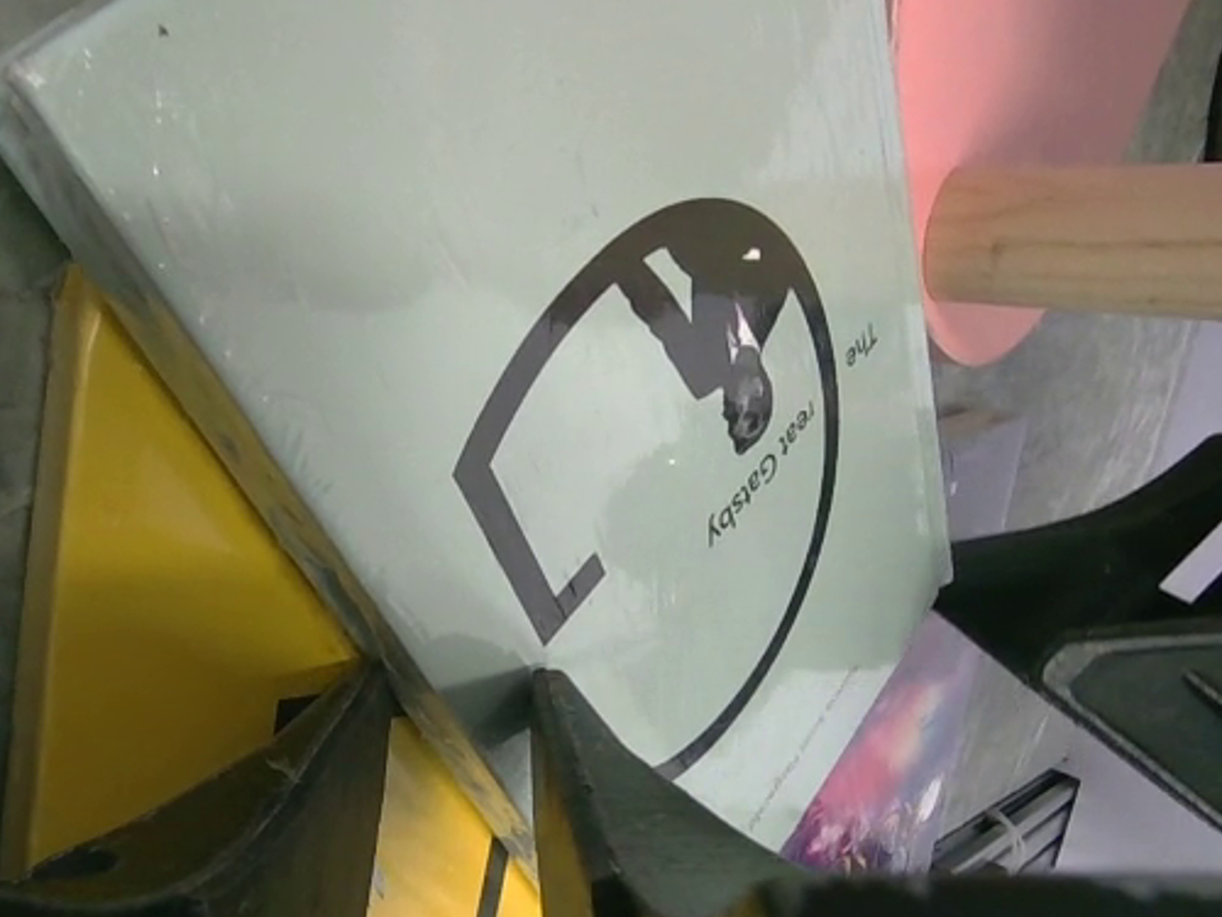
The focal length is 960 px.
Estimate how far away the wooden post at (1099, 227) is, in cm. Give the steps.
Physical span ≈ 3.0 cm
Edges: (1099, 169), (1099, 311)
Span in pixels = 311 − 169 = 142 px
Depth = focal length × physical span / span in pixels = 960 × 3.0 / 142 = 20.3 cm
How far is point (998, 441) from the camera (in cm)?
33.2
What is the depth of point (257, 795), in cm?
9.2
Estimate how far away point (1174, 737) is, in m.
0.23
